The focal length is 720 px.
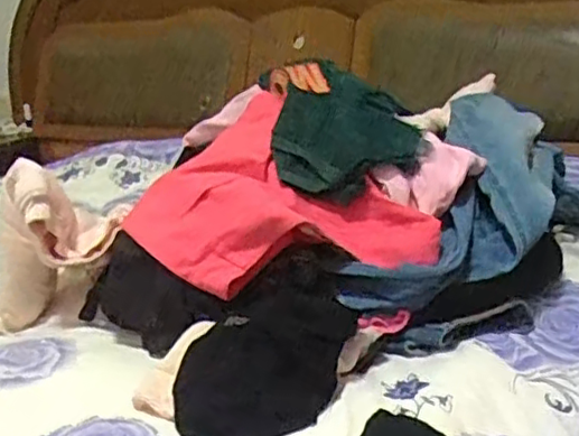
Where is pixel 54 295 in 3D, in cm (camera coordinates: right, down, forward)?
(-36.3, 12.0, 112.9)

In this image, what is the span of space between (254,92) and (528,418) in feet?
2.063

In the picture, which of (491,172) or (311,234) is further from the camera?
(491,172)

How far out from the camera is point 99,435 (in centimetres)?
71.8

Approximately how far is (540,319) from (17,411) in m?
0.631

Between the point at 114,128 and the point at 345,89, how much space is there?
1584mm

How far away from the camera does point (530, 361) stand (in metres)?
0.818

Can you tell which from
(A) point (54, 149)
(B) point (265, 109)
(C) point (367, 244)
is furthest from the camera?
(A) point (54, 149)

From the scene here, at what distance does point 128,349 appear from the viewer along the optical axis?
35.65 inches

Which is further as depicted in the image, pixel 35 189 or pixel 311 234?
pixel 35 189

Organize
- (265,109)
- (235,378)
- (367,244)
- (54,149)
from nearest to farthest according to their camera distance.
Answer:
(235,378) → (367,244) → (265,109) → (54,149)

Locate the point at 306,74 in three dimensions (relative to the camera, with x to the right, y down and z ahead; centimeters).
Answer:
(2.5, -21.1, 106.2)

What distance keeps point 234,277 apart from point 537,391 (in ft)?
1.167

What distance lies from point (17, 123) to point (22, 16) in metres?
0.402

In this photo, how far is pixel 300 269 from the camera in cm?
85.0

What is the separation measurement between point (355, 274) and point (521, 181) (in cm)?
29.1

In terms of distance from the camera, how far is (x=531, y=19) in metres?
1.550

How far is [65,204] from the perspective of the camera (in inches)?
39.11

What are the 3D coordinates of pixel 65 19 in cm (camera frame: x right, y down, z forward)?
(-72.7, -64.4, 238.5)

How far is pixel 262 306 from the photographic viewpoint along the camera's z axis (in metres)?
0.813

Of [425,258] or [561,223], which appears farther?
[561,223]

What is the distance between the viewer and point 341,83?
103.9 centimetres

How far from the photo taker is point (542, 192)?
36.14 inches
